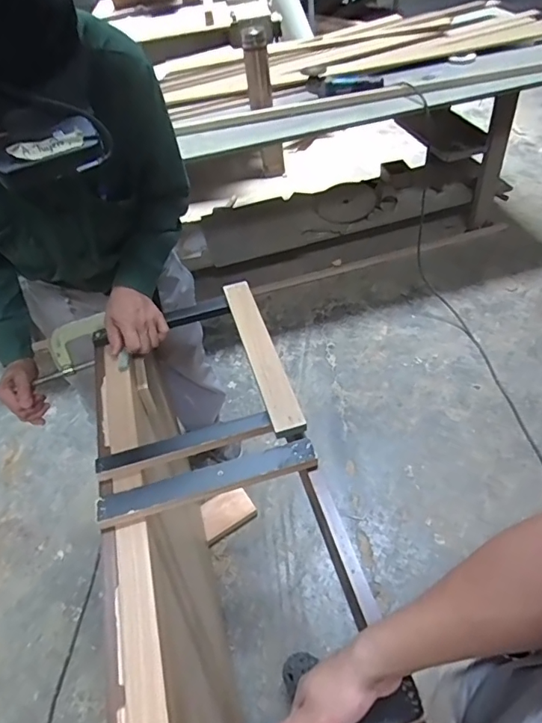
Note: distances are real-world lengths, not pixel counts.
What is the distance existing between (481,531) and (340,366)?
0.713 metres

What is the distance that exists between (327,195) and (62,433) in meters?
1.525

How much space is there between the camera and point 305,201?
7.400ft

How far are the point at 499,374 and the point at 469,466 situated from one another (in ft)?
1.289

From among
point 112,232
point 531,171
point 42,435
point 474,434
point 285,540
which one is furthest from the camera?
point 531,171

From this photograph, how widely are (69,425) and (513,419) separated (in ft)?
4.991

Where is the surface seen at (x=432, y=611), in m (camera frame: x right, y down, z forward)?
(0.129, 0.199, 0.388)

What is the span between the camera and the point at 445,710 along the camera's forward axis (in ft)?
1.849

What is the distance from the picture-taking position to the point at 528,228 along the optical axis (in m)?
2.163

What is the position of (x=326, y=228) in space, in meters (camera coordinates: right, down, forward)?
(0.242, -0.584, 2.101)

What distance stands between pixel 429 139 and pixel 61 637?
6.942ft

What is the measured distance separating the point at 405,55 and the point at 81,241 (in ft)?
4.922

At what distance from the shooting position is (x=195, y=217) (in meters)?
2.282

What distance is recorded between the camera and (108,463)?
2.166 feet

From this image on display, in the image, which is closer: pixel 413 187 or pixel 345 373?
pixel 345 373

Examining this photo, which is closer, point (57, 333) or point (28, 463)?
point (57, 333)

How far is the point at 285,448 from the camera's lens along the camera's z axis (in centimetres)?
64.7

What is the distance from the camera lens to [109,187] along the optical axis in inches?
29.23

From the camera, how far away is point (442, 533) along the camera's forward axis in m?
1.356

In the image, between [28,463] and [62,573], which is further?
[28,463]

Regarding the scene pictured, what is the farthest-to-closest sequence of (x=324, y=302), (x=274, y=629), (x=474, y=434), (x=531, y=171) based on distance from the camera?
(x=531, y=171)
(x=324, y=302)
(x=474, y=434)
(x=274, y=629)

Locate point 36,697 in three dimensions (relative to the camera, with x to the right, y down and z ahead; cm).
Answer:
(-57.1, 81.6, 117.2)

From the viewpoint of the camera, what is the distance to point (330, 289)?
6.664ft
